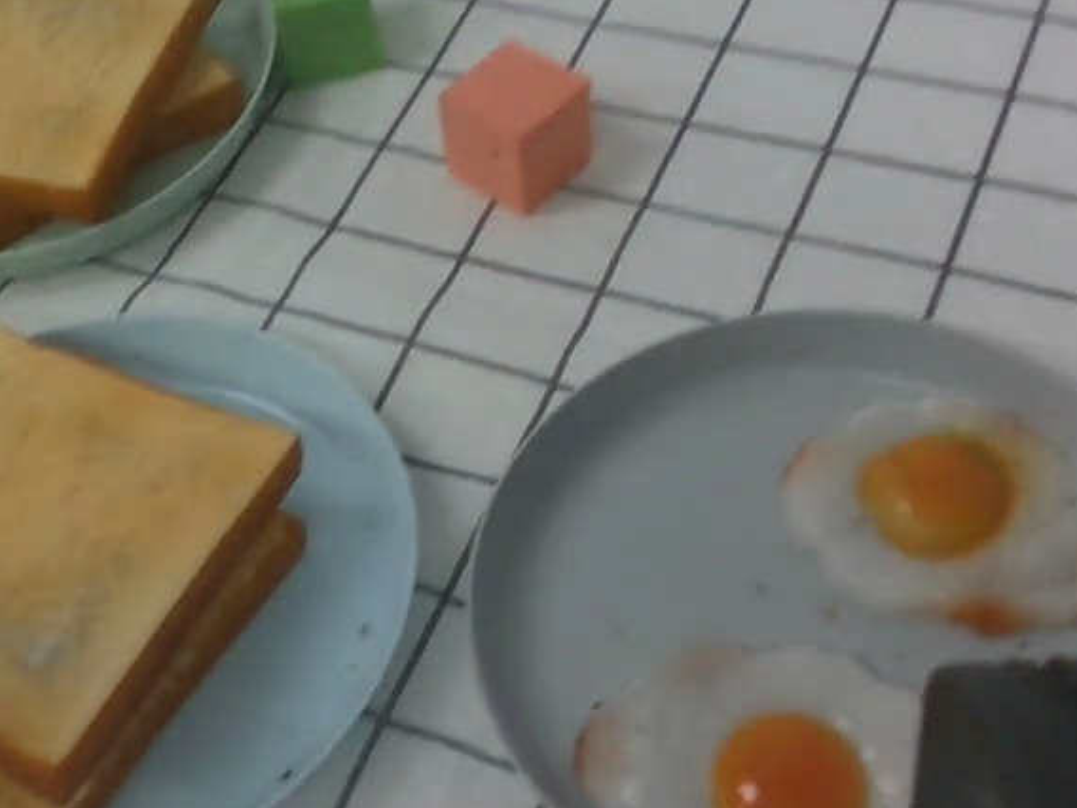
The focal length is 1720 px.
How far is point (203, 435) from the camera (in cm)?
47.8
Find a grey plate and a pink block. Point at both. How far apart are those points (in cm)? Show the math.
Grey plate: pixel (641, 560), depth: about 48.0 cm
Pink block: pixel (514, 105), depth: about 56.3 cm
Difference across the image: about 14.3 cm
Depth difference = 56.3 - 48.0 = 8.3 cm
Distance = sqrt(difference across the image^2 + depth difference^2) = sqrt(14.3^2 + 8.3^2) = 16.5 cm
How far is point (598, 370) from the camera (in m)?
0.531
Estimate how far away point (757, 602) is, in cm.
46.6
